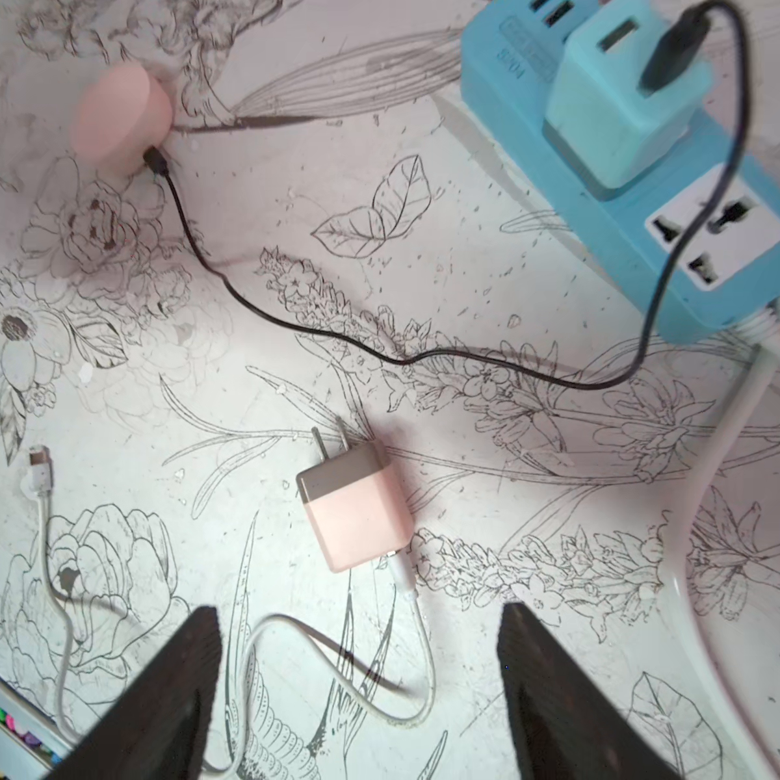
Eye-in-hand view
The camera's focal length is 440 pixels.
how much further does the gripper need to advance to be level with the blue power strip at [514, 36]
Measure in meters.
About 0.164 m

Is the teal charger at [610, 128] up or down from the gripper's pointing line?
Up

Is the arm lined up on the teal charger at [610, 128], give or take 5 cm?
Nope

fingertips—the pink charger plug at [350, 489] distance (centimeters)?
About 9.7 cm

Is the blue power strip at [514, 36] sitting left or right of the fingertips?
Right

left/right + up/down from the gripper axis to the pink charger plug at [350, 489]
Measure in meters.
0.005 m to the left; 0.037 m down

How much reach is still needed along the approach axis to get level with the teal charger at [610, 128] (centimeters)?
About 9.6 cm

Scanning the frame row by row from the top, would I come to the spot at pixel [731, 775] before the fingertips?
Nope

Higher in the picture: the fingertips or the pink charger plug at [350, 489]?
The pink charger plug at [350, 489]

